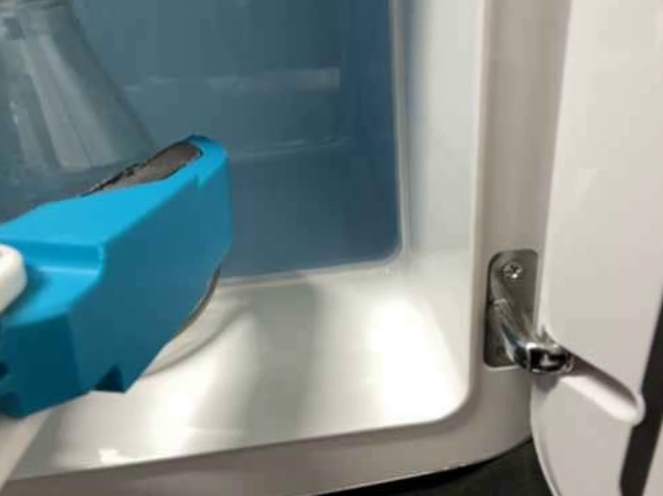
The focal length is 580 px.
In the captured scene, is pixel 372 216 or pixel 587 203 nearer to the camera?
pixel 587 203

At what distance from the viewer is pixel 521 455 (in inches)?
6.70

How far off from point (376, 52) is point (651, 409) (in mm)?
137

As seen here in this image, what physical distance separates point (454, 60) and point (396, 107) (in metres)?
0.06

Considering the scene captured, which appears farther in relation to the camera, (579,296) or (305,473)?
(305,473)

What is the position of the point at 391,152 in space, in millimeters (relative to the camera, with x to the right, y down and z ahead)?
(21, -34, 208)

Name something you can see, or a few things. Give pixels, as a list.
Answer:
- flask (32, 98)

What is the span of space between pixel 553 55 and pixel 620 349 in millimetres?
59

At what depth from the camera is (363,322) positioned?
7.92 inches

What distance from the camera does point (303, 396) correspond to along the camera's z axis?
0.17 metres

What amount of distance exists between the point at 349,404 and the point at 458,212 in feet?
0.21

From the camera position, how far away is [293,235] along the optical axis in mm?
232

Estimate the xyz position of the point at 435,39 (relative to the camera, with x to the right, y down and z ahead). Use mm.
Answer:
(26, -53, 148)

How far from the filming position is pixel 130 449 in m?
0.17

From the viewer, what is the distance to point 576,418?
0.438ft

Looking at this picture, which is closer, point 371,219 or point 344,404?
point 344,404

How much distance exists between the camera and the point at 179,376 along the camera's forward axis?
0.619 ft

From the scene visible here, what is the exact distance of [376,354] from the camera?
186 millimetres
